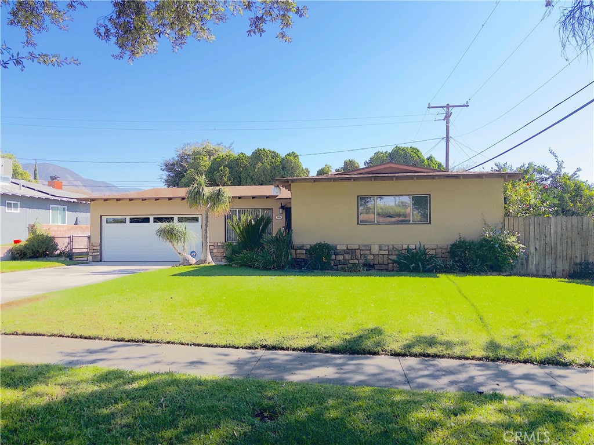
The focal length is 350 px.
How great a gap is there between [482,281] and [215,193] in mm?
9978

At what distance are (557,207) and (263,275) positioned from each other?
11720mm

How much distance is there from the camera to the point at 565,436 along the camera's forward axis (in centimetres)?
263

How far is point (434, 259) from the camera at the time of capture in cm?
1202

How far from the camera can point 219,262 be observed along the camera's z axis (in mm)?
16484

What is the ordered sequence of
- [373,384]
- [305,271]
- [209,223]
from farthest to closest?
1. [209,223]
2. [305,271]
3. [373,384]

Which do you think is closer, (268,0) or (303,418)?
(303,418)

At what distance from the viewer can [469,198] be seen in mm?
12492

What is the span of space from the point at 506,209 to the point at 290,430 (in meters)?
12.9

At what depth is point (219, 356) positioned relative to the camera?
4.50m

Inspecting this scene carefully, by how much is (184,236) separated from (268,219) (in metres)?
3.64

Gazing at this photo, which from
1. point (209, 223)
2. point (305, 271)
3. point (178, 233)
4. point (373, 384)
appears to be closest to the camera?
point (373, 384)

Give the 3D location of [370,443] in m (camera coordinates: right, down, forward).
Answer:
(0.55, 1.65, 2.58)

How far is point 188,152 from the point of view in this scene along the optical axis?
38.8 metres

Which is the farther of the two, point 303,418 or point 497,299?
point 497,299

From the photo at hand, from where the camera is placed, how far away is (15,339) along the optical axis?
17.3ft

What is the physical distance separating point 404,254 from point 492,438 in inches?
396

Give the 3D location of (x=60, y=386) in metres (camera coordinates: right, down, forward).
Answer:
(-2.41, 1.67, 3.53)

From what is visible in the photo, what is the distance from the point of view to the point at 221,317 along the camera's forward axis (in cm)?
609

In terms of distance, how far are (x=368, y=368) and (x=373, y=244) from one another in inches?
357

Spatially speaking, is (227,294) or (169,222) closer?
(227,294)

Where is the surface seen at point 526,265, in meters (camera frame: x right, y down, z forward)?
(7.79, 1.45, 11.74)

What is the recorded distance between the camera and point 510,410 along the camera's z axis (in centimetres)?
299
